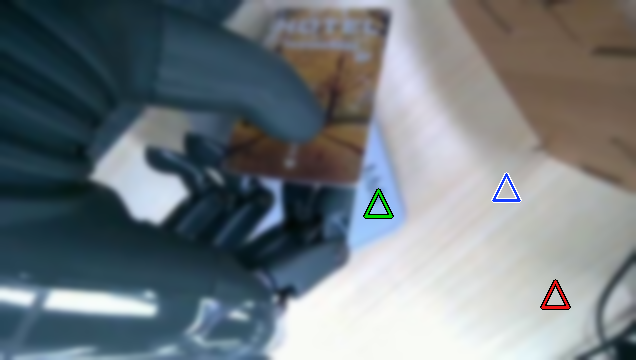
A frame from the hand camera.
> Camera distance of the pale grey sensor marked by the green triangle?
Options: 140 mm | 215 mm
215 mm
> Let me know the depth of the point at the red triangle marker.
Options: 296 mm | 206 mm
296 mm
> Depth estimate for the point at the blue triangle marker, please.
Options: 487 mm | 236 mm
236 mm
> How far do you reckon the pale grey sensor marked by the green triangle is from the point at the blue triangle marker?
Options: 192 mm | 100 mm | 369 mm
100 mm
